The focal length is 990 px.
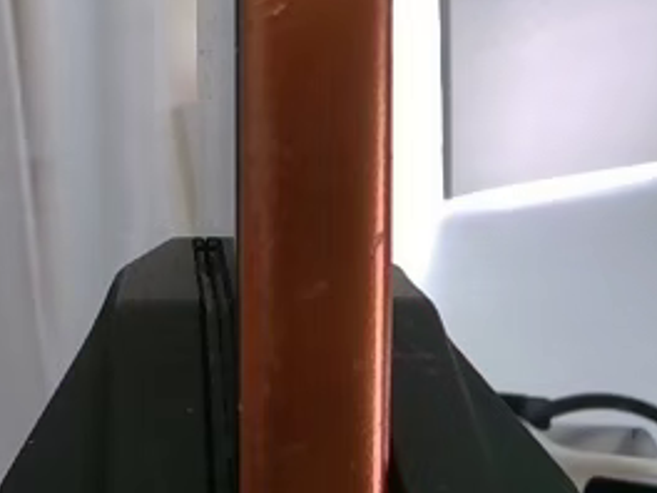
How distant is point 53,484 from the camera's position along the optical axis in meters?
0.064

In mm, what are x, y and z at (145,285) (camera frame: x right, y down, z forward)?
(-15, 3, 80)

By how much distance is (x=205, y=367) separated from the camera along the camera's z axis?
0.237ft

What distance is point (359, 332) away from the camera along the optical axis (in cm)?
6.2

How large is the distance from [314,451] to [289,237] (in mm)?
13

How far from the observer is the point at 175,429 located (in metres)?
0.068

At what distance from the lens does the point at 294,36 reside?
0.061 metres

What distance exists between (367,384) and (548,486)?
16 millimetres

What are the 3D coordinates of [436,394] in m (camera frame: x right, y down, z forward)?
(0.008, 0.011, 0.075)

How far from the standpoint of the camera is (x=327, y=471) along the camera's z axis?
0.061 meters

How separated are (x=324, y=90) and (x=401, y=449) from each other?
0.025 meters

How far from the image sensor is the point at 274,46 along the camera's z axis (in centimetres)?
6.1

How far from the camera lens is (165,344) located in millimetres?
73

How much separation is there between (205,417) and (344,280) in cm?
1.5

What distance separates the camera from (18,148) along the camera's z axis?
18.7 centimetres

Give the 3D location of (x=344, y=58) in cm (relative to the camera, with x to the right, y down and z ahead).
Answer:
(0.1, -1.2, 6.1)
